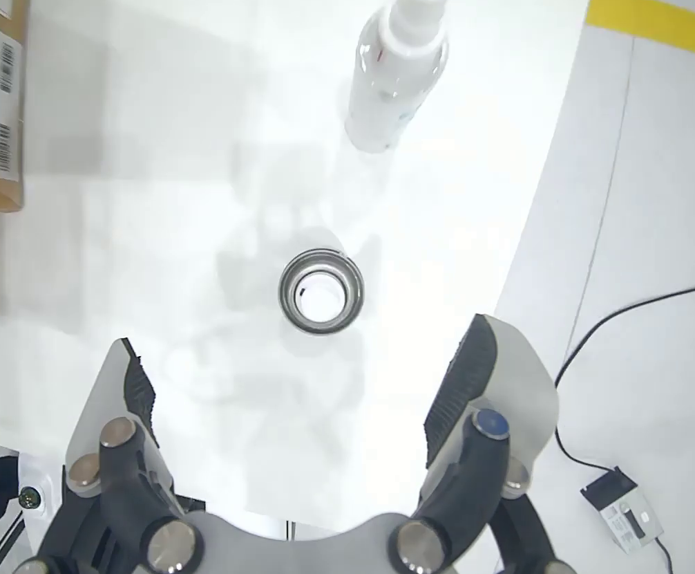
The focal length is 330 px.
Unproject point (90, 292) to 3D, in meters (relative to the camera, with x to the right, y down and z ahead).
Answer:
(-0.211, 0.005, 0.253)

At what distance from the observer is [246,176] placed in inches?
9.54

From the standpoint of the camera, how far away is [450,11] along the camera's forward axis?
23.2cm

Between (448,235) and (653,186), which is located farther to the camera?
(653,186)

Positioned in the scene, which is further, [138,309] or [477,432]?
[138,309]

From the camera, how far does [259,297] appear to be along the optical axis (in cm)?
25.9

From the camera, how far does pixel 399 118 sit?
0.558ft

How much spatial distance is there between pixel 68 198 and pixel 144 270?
3.21 inches

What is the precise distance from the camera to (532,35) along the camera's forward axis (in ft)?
0.782

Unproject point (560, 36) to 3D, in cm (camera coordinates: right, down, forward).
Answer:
(15.2, -17.7, 24.0)

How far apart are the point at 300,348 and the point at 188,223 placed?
0.430 feet

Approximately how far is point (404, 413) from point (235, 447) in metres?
0.148

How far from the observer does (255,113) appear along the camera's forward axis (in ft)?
0.772

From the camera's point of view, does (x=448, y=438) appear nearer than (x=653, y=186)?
Yes

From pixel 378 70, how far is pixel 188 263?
19.2 cm

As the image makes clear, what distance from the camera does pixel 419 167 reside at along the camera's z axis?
248mm

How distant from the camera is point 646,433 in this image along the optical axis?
0.909m

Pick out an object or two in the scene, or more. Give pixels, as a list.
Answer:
- small round silver metal can [323, 292]
